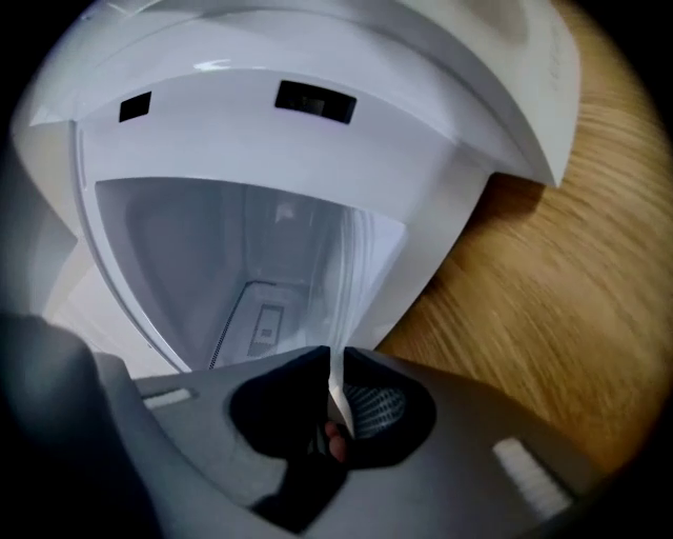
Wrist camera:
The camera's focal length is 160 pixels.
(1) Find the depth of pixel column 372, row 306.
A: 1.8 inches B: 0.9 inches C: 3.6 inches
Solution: C
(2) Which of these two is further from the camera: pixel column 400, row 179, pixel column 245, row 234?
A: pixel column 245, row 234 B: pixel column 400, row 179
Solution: A
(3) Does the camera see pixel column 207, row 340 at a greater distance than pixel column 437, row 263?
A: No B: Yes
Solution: B
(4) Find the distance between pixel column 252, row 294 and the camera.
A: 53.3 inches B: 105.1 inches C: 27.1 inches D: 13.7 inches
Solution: D
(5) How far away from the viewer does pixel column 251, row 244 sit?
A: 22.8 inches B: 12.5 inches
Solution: B
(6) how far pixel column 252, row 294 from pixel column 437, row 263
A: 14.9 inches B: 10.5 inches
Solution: A
